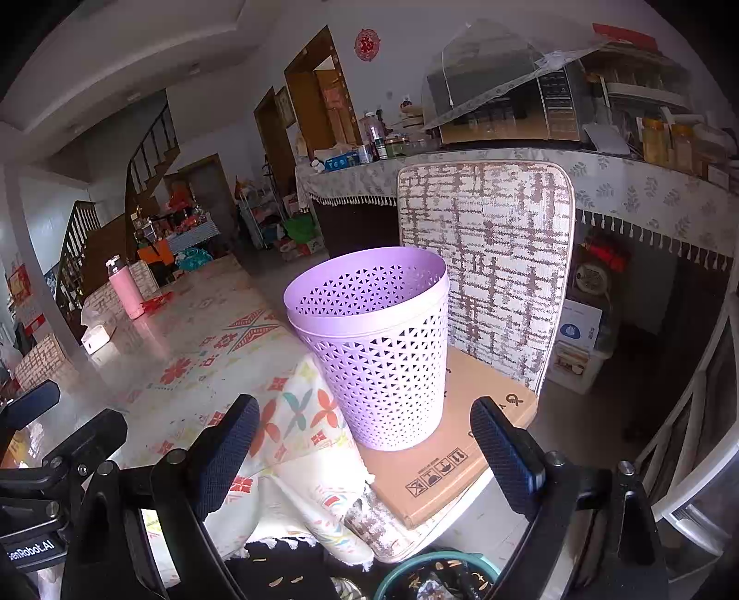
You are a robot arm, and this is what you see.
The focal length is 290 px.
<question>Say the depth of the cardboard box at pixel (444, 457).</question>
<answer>Roughly 14.7 inches from the viewpoint.</answer>
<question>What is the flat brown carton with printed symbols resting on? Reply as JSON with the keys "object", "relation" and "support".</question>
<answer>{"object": "flat brown carton", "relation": "on", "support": "chair seat"}</answer>
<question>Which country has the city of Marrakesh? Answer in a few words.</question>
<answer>Morocco</answer>
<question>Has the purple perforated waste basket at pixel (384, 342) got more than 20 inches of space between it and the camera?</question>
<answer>No.</answer>
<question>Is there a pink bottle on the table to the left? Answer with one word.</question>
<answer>Yes</answer>
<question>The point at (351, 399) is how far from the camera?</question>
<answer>13.5 inches from the camera.</answer>
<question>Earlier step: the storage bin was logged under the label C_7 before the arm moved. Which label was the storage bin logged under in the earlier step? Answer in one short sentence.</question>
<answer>The storage bin was logged under the label C_7.</answer>
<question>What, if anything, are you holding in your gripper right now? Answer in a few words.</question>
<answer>Nothing</answer>
